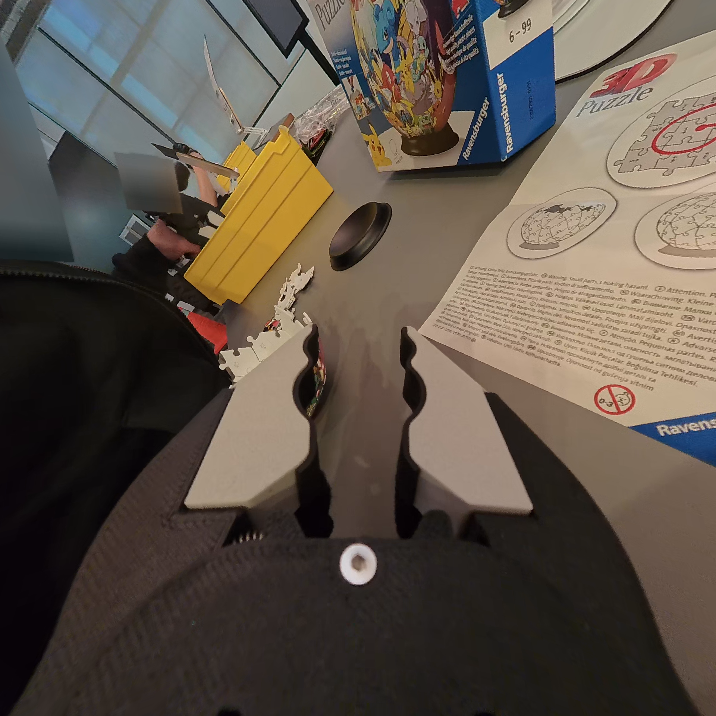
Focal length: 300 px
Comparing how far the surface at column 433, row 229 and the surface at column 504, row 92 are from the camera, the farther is the surface at column 433, row 229.
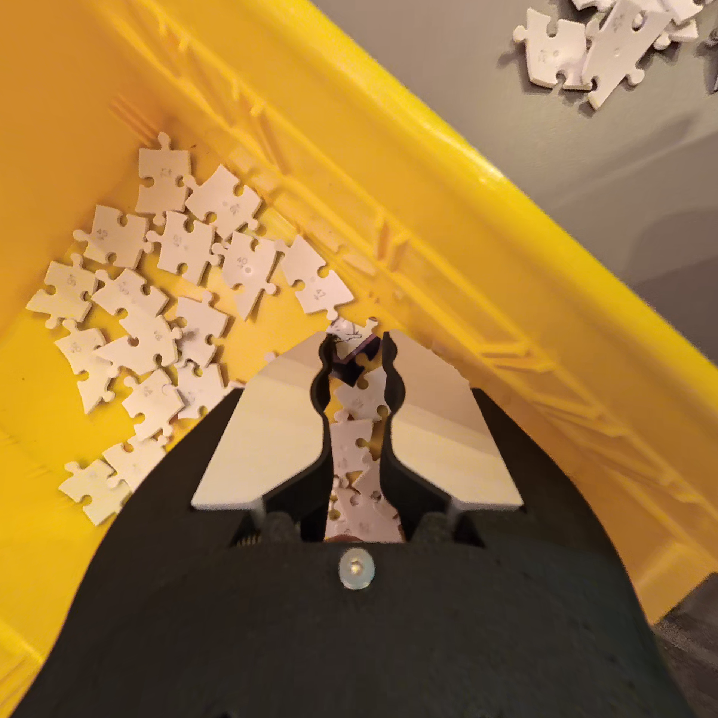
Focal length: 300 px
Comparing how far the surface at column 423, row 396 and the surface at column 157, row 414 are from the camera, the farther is the surface at column 157, row 414.
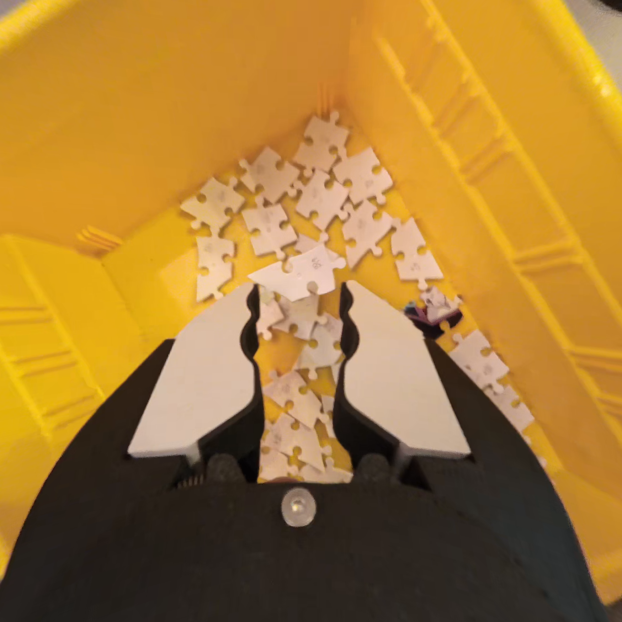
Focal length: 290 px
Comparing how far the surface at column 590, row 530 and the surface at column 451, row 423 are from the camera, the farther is the surface at column 590, row 530.
